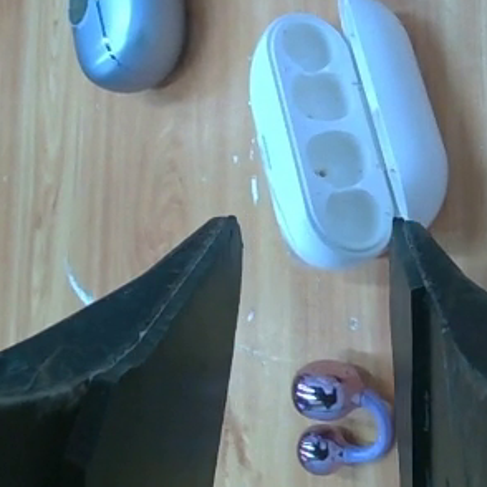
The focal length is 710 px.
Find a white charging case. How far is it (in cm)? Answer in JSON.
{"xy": [338, 100], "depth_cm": 17.2}
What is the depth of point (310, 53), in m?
0.178
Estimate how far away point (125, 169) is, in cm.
26.7
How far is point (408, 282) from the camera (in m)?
0.104
